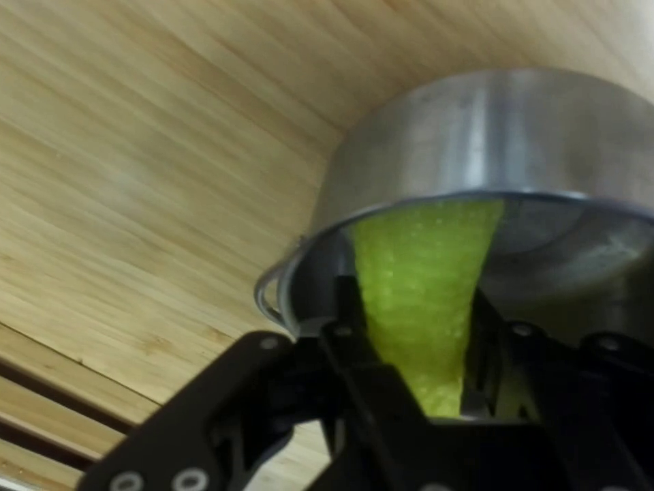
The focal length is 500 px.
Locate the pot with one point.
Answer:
[515,136]

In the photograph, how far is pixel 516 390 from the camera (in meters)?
0.109

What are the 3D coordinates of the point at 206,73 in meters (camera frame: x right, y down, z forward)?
(-0.037, -0.053, 0.155)

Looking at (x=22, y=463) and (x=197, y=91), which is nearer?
(x=197, y=91)

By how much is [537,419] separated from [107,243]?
174 millimetres

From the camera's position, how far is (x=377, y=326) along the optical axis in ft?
0.467

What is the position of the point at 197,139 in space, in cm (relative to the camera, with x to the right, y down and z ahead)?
(-4.4, -3.6, 17.0)

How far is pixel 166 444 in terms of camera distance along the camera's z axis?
8.6cm

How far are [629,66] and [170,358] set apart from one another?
0.752 ft

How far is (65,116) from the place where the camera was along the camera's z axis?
0.546 feet

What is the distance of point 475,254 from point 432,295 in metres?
0.016

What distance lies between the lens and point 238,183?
0.182m

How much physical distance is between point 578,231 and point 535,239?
0.014 m

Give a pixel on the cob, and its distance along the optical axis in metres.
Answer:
[429,266], 0.138 metres

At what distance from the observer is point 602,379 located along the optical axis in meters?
0.116

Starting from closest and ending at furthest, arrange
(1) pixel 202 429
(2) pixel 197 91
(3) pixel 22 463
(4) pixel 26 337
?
1. (1) pixel 202 429
2. (2) pixel 197 91
3. (3) pixel 22 463
4. (4) pixel 26 337

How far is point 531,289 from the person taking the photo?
0.606 ft

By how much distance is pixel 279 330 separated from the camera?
0.779 ft

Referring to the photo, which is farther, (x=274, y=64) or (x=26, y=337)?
(x=26, y=337)
